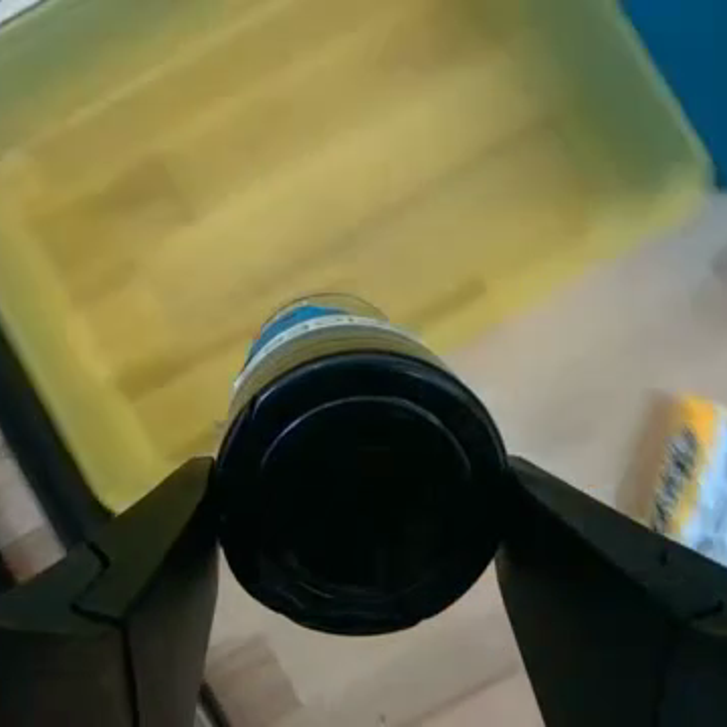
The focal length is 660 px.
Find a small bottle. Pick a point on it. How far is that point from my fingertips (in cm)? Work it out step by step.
Where the fingertips would meet: pixel (359, 484), depth ≈ 11.0 cm
Small bottle: pixel (352, 463), depth ≈ 9.1 cm
Ahead = object depth - fingertip depth = 9.1 - 11.0 = -1.9 cm
Right of the fingertips ≈ -0.3 cm
Down from the fingertips ≈ -0.6 cm
Total distance = √(ahead² + right² + down²) = √((-1.9)² + (-0.3)² + (-0.6)²) = 2.0 cm
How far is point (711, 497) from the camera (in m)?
0.26
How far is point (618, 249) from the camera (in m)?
0.30
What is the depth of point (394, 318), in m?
0.30
